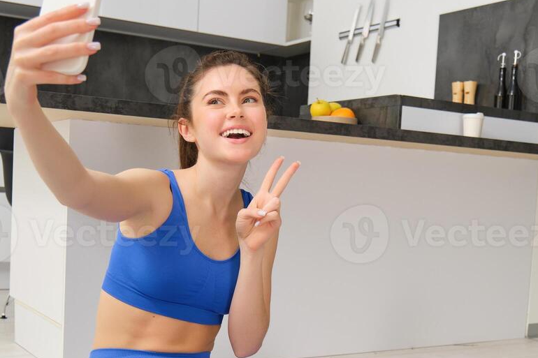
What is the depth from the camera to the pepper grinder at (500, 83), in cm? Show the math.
Edges: (503, 52), (499, 108)
True size parallel to the image plane ≈ 25.5 cm
Size in pixels = √((503 − 499)² + (108 − 52)²) = 56 px
Focal length ≈ 770 px
Distance = focal length × true size / size in pixels = 770 × 25.5 / 56 = 350.6 cm
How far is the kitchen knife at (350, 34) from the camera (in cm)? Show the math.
Edges: (359, 4), (342, 64)
True size parallel to the image plane ≈ 36.3 cm
Size in pixels = √((359 − 342)² + (64 − 4)²) = 62 px
Distance = focal length × true size / size in pixels = 770 × 36.3 / 62 = 450.8 cm
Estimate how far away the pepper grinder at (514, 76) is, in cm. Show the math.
Edges: (515, 50), (515, 110)
True size parallel to the image plane ≈ 27.4 cm
Size in pixels = 110 − 50 = 60 px
Distance = focal length × true size / size in pixels = 770 × 27.4 / 60 = 351.6 cm
